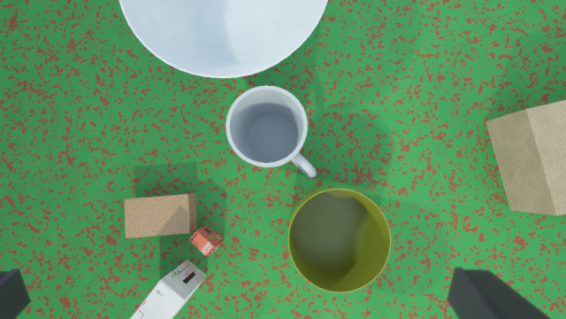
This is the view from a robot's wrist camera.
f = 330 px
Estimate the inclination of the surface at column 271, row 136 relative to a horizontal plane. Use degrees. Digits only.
0
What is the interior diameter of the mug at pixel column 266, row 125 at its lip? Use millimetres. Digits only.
80
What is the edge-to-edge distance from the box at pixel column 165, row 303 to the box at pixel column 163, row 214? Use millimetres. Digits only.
39
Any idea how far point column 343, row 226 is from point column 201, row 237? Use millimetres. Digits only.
186
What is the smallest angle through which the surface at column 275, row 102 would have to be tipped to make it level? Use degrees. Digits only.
86
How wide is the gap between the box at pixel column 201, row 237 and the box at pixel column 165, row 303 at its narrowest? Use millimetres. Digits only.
36
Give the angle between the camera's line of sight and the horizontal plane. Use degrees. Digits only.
86
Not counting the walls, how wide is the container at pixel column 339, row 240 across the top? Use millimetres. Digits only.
111
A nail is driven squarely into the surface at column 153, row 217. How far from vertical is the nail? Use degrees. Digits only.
0
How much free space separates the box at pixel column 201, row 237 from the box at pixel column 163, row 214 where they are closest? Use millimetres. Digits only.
6
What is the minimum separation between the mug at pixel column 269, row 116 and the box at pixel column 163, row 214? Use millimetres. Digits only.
88
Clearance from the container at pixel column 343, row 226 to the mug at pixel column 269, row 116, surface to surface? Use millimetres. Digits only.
18
